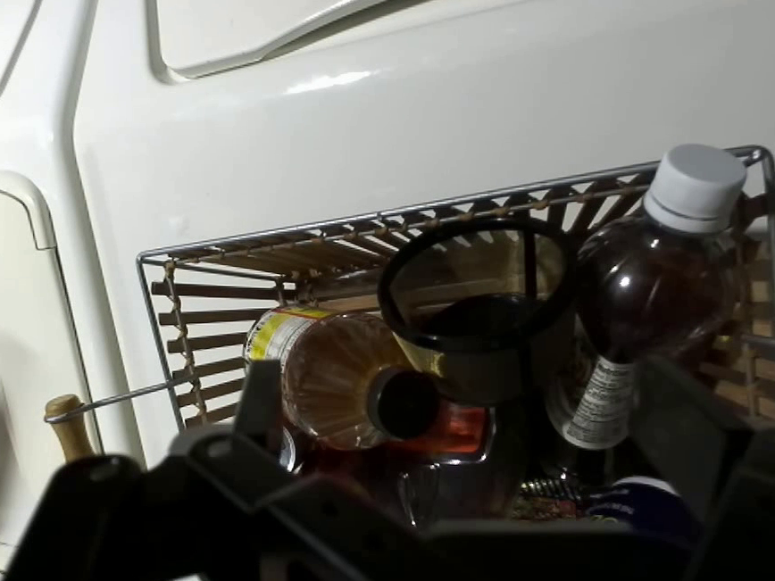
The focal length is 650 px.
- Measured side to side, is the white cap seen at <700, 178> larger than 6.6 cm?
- nope
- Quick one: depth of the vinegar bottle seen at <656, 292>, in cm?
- Roughly 26.8 cm from the viewpoint.
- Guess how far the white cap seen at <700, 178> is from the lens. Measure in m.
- The camera is 0.240 m from the white cap seen at <700, 178>.
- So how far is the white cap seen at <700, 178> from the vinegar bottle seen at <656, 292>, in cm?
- Somewhere around 5.0 cm.
